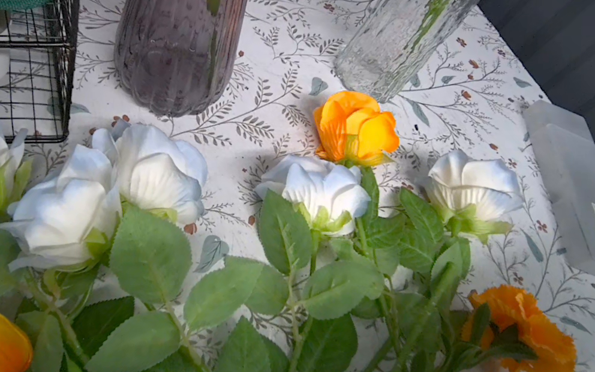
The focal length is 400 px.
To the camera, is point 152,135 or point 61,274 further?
point 152,135

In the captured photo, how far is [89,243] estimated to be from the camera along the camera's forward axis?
19.6 centimetres

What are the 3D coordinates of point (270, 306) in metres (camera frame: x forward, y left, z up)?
(0.289, 0.022, -0.080)

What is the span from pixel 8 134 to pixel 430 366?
1.140 ft

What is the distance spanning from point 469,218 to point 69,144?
34.5 cm

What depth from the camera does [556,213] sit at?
511mm

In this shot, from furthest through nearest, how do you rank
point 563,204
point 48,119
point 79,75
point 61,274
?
point 563,204
point 79,75
point 48,119
point 61,274

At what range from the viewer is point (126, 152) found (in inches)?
9.52

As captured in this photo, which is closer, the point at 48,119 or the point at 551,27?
the point at 48,119

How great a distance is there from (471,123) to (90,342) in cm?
47.9

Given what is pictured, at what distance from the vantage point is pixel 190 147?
0.260 metres

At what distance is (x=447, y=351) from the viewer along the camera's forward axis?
332mm

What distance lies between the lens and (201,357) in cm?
25.7

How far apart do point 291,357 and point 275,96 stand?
0.233 meters

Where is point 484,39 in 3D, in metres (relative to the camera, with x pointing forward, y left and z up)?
(0.666, -0.266, 0.203)

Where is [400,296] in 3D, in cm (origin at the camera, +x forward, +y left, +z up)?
(34.1, -7.6, -8.1)

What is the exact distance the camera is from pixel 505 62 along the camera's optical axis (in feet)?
2.156

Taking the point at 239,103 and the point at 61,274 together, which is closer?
the point at 61,274

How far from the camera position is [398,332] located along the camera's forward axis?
324mm

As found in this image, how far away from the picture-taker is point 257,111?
1.271 ft

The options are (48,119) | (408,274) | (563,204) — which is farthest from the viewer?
(563,204)

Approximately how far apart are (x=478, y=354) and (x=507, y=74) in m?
0.435

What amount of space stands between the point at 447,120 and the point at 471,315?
238 millimetres
